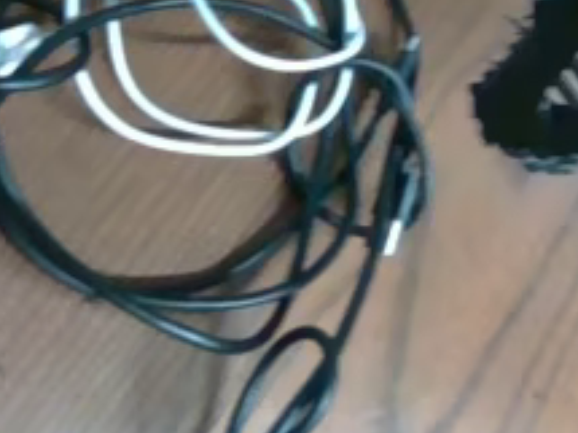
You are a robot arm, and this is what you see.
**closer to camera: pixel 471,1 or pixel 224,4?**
pixel 224,4

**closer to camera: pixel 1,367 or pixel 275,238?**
pixel 1,367

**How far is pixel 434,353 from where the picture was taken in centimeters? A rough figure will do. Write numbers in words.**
thirty-three centimetres

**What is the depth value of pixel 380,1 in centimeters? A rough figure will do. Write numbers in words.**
thirty-six centimetres

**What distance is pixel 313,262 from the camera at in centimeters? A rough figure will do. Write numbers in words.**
thirty-two centimetres

